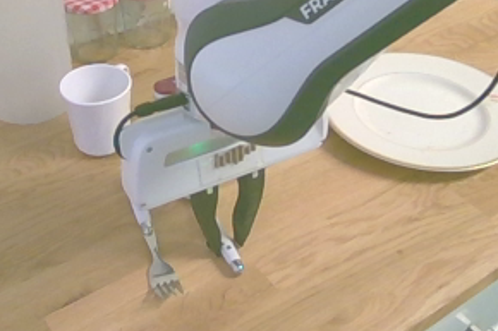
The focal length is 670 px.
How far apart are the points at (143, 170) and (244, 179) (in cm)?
12.1
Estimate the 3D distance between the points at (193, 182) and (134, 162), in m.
0.065
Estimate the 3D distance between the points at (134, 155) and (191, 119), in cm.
5.6
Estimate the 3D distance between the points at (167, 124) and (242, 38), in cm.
18.4
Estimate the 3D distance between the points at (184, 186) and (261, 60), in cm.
23.0
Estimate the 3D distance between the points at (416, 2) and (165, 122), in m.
0.269
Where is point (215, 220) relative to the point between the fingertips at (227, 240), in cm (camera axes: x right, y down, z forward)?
-1.3, -2.7, -4.0
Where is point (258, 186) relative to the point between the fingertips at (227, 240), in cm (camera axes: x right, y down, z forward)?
2.8, -5.9, -3.7
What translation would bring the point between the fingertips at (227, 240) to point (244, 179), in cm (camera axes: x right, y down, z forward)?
1.5, -6.6, -4.1
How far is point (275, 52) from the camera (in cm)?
37.5
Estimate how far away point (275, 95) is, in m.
0.385
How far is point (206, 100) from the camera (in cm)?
41.2
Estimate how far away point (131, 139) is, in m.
0.551
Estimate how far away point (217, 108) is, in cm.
40.9
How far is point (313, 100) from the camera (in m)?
0.383
